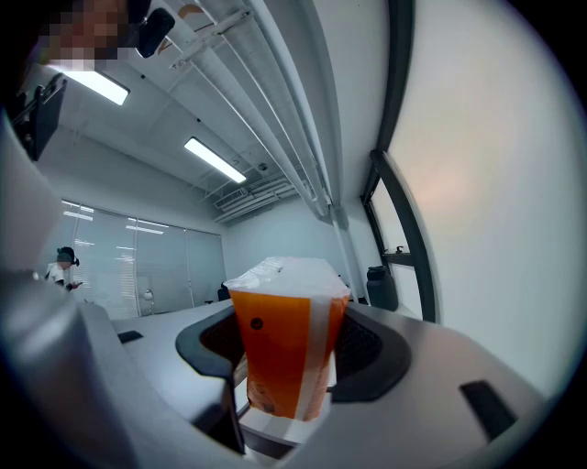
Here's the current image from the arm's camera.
[INFO] the spot at pixel (247, 155) depth: 241 cm.
[INFO] the spot at pixel (184, 229) observed depth: 274 cm.
[INFO] depth to the spot at pixel (274, 255): 335 cm.
